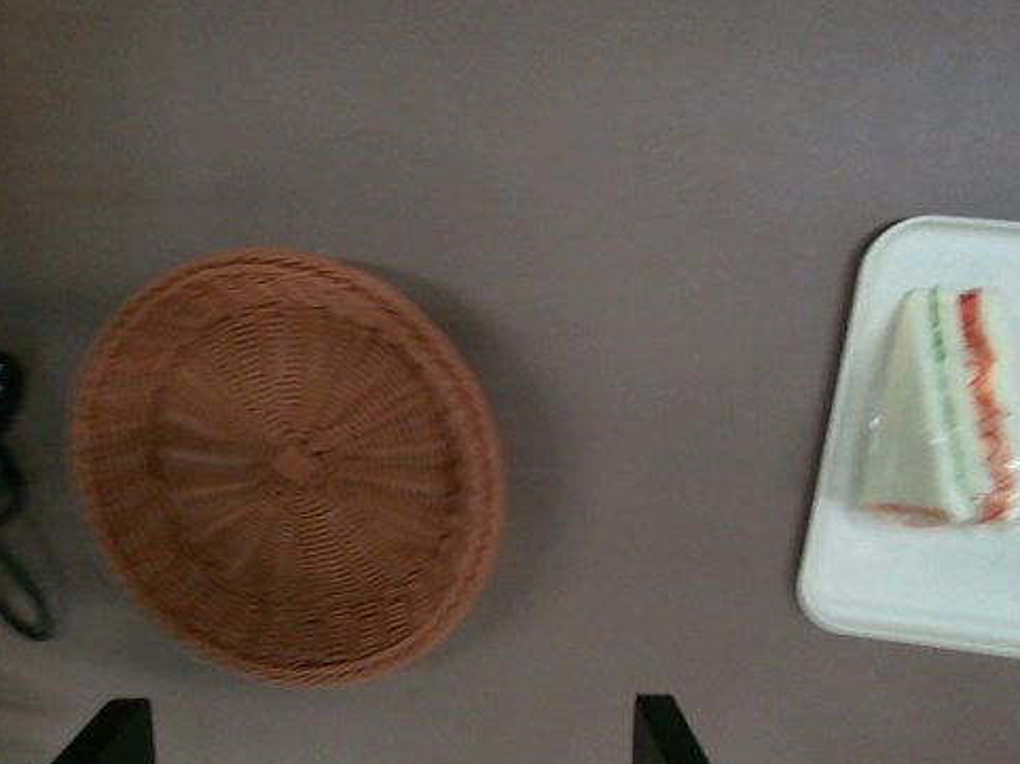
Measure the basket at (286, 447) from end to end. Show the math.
True size: about 28.8 cm
Edges: (287, 252), (287, 682)
Apparent size = 682 - 252 = 430 px
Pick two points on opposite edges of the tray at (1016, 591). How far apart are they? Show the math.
True size: about 27.1 cm
Edges: (976, 649), (1010, 223)
Apparent size = sqrt((1010 - 976)^2 + (649 - 223)^2) = 427 px
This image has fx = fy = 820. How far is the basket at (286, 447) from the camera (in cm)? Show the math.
Depth = focal length * true size / apparent size = 820 * 28.8 / 430 = 54.9 cm
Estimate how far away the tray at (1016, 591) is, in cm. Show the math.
Depth = focal length * true size / apparent size = 820 * 27.1 / 427 = 52.0 cm
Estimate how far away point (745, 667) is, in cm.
56.6
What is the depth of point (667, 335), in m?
0.514
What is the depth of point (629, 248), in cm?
50.3
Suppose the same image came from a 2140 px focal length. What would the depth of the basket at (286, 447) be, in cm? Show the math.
Depth = focal length * true size / apparent size = 2140 * 28.8 / 430 = 143.3 cm
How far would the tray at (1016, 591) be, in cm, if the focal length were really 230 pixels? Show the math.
Depth = focal length * true size / apparent size = 230 * 27.1 / 427 = 14.6 cm
